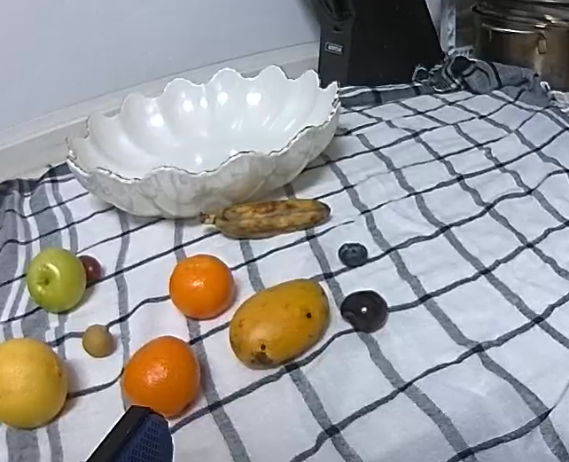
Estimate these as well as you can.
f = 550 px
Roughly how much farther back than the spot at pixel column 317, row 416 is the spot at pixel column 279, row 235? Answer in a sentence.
Taking the spot at pixel column 317, row 416 as the reference, the spot at pixel column 279, row 235 is farther away by 16.0 cm.
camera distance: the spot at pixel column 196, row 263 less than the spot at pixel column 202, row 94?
Yes.
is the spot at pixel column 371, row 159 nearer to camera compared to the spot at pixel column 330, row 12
Yes.
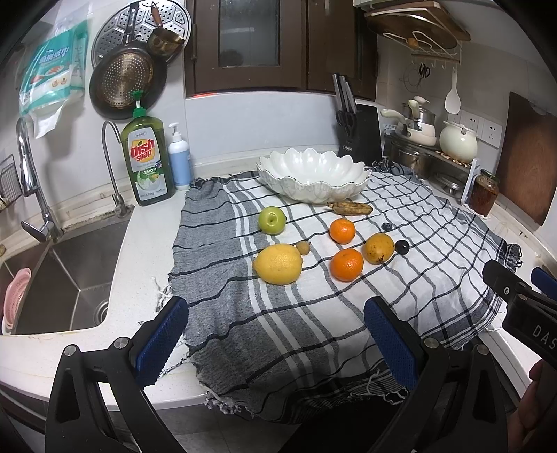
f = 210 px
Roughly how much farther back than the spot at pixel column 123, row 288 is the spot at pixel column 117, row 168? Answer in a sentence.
Taking the spot at pixel column 123, row 288 as the reference, the spot at pixel column 117, row 168 is farther away by 21.0 cm.
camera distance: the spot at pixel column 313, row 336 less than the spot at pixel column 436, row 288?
Yes.
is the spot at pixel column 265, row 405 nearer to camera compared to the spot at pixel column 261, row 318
Yes.
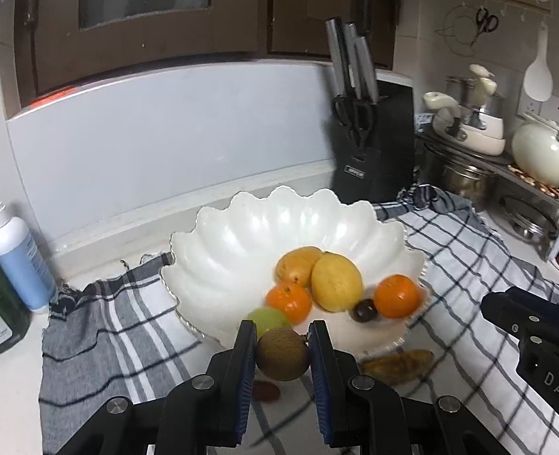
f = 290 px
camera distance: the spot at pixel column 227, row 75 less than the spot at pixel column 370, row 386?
No.
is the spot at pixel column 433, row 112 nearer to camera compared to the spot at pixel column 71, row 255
No.
